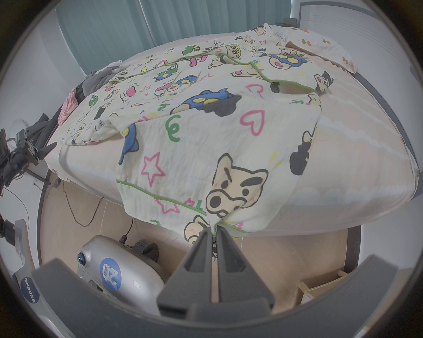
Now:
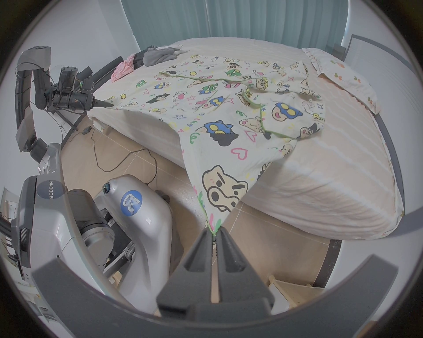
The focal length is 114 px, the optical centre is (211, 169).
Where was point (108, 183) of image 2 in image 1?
[81, 253]
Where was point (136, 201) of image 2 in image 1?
[115, 272]
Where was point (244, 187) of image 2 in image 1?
moved
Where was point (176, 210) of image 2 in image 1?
[169, 256]
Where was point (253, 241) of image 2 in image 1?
[269, 258]
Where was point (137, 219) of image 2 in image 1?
[125, 291]
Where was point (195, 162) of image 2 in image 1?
moved
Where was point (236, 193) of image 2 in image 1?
moved
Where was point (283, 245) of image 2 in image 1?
[303, 249]
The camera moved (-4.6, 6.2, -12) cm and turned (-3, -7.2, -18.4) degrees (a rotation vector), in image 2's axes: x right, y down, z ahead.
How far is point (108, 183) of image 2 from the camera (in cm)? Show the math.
Same point in image 1: (81, 253)
Lens distortion: too large to triangulate
Depth by eye ≈ 37.2 cm
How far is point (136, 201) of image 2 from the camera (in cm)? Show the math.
Same point in image 1: (115, 272)
Lens distortion: too large to triangulate
Depth by eye ≈ 34.6 cm
